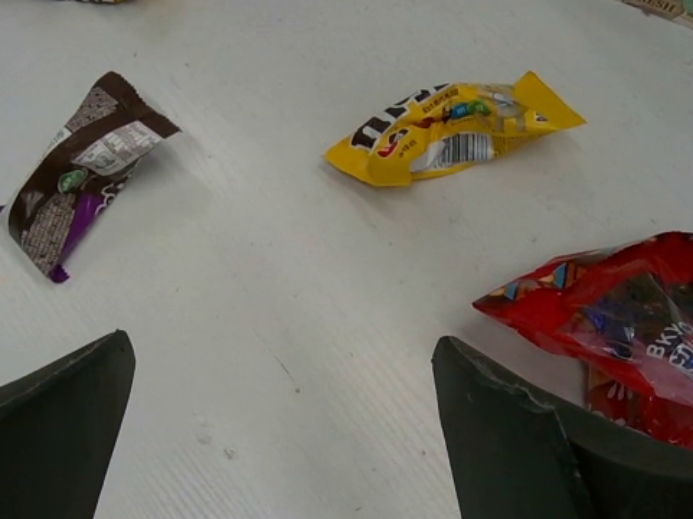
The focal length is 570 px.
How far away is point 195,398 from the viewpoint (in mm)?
297

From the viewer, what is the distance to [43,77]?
0.369m

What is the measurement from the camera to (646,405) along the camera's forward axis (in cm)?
24.4

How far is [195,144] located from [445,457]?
235 millimetres

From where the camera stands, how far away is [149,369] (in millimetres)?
302

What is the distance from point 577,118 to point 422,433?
188 millimetres

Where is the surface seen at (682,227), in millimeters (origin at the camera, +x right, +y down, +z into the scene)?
(191, -18, 335)

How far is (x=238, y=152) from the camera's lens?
0.350 m

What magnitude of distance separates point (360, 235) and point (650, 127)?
0.622 ft

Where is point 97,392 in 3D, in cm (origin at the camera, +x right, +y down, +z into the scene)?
(-5.6, 3.0, 12.0)

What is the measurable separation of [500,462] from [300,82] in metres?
0.310

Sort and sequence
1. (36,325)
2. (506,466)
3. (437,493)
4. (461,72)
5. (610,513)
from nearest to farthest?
(610,513) < (506,466) < (437,493) < (36,325) < (461,72)

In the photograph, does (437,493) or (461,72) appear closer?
(437,493)

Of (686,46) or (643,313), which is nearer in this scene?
(643,313)

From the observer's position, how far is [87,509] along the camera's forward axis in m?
0.114

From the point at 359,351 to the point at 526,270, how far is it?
105 millimetres

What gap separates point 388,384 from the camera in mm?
301

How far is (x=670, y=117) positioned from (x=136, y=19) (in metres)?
0.352

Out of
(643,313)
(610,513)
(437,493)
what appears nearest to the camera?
(610,513)

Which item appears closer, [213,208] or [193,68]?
[213,208]

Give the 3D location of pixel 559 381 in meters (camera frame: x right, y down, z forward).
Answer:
(0.113, 0.065, 0.304)

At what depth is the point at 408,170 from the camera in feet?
0.987

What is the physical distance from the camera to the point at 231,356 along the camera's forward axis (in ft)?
1.001
